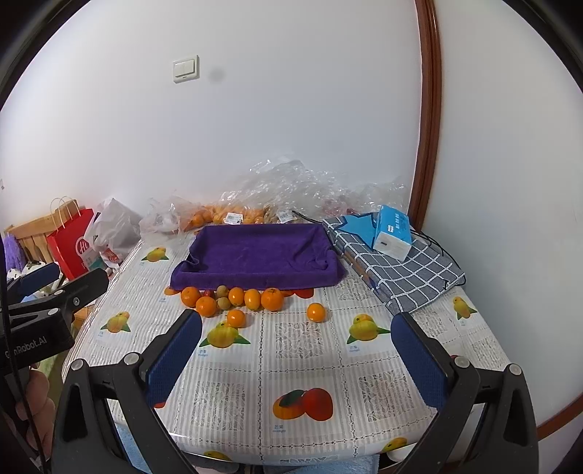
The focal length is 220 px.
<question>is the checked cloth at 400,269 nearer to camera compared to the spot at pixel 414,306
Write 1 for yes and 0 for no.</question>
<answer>0</answer>
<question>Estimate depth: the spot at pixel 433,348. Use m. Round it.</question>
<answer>It's 0.07 m away.</answer>
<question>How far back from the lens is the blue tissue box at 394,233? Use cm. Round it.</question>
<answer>49 cm or so.</answer>
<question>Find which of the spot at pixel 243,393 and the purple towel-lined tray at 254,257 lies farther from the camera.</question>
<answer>That's the purple towel-lined tray at 254,257.</answer>
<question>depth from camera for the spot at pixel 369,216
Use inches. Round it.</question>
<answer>The camera is 25 in from the spot at pixel 369,216.</answer>
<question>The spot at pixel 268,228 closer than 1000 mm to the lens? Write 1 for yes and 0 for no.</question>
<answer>1</answer>
